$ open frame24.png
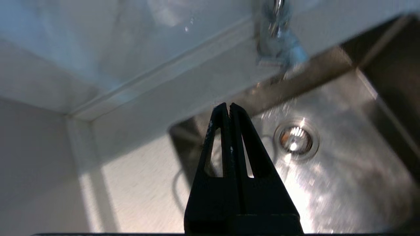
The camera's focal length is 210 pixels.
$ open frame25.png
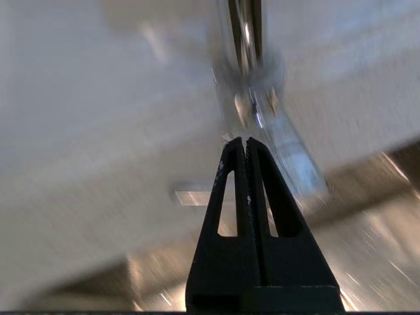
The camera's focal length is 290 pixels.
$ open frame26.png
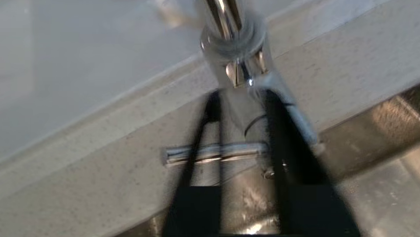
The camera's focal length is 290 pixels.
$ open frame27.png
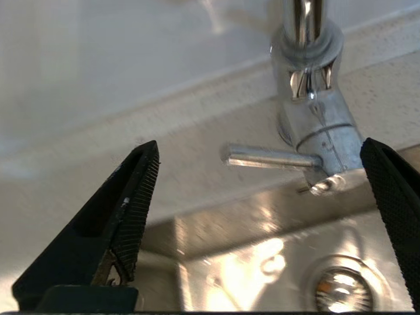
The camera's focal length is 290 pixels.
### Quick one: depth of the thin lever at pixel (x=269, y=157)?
The thin lever at pixel (x=269, y=157) sits about 16.0 cm away.

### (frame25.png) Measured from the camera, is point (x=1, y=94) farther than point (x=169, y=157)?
Nope.

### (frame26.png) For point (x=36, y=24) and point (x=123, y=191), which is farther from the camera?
It would be point (x=123, y=191).

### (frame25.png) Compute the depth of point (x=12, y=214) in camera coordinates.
28.3 cm or so.

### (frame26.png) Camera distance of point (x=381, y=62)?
Roughly 26.7 cm from the viewpoint.

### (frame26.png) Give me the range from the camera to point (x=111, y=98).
Somewhere near 27.4 cm.

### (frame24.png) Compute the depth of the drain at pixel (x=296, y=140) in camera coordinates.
About 57.9 cm.

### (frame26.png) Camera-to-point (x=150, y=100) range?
28.8 cm.

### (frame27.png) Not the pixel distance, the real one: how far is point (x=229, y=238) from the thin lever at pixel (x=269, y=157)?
Looks like 25.4 cm.

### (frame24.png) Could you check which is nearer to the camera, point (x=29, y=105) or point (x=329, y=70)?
Going with point (x=29, y=105).

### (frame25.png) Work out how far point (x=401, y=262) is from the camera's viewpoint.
Estimated at 38.7 cm.

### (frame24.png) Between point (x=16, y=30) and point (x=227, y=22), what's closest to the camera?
The nearer one is point (x=16, y=30).

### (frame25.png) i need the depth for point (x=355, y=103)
Around 28.0 cm.

